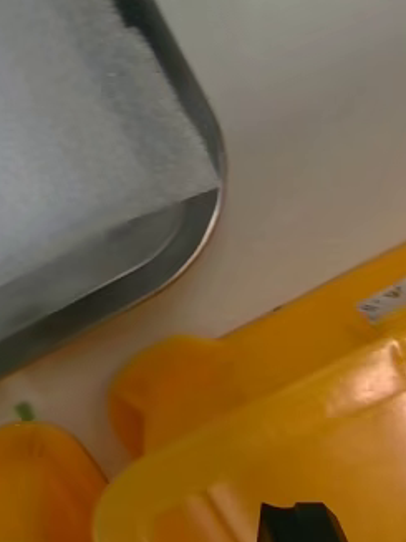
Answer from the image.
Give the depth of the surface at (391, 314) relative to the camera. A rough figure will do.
17 centimeters.
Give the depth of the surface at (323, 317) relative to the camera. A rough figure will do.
21 centimeters.
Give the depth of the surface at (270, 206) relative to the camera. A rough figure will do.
22 centimeters.
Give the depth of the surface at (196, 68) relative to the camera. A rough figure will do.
20 centimeters.
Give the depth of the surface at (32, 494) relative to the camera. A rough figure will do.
21 centimeters.
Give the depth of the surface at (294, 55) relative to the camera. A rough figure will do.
20 centimeters.
